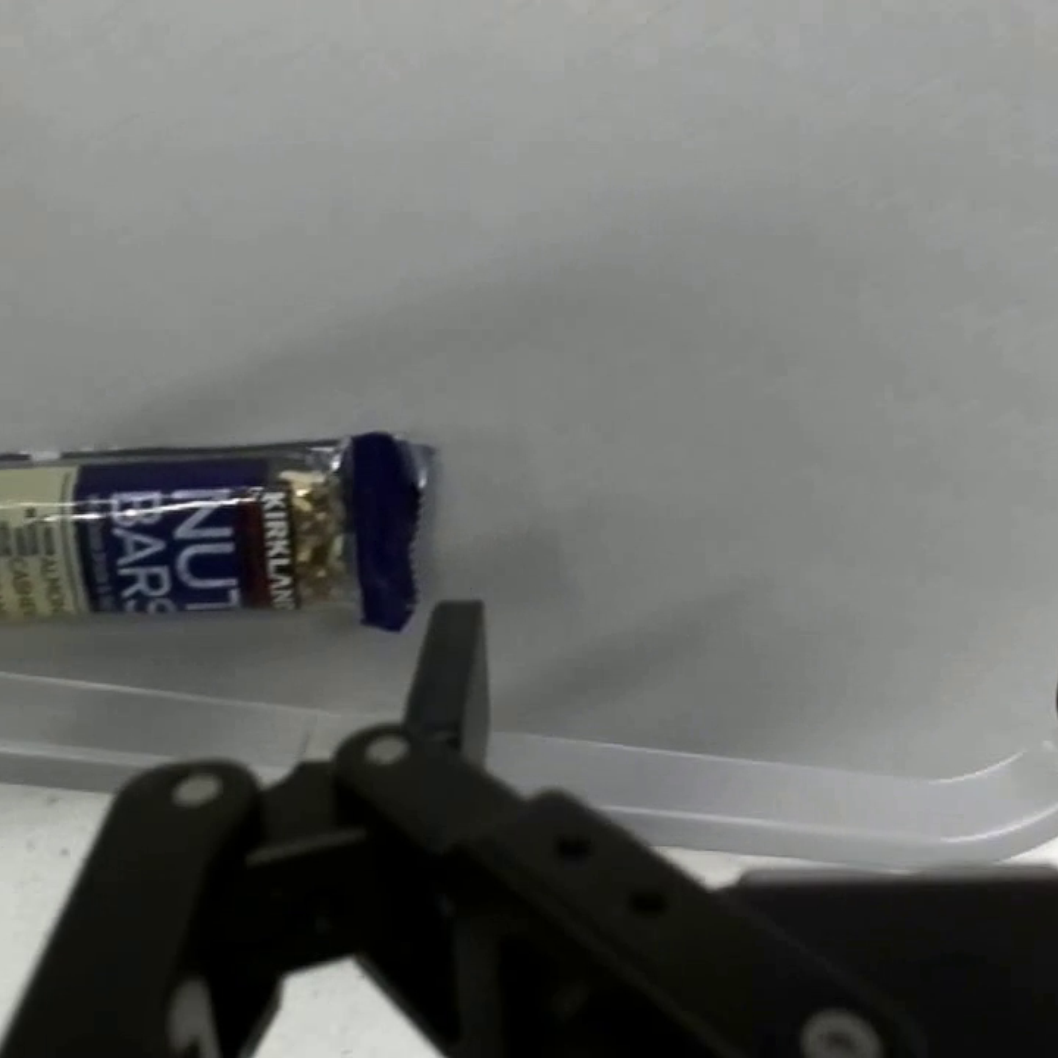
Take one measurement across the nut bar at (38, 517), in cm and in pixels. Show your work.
Actual span ≈ 3.6 cm
Opposite edges: (36, 454), (43, 619)
Span in the image = √((43 - 36)² + (619 - 454)²) = 165 px
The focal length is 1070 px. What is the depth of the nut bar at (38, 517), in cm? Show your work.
Distance = focal length × actual span / span in the image = 1070 × 3.6 / 165 = 23.3 cm
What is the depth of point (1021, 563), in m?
0.285
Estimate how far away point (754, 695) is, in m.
0.292
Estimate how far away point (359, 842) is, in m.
0.107
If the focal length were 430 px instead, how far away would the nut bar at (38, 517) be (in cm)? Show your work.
Distance = focal length × actual span / span in the image = 430 × 3.6 / 165 = 9.4 cm
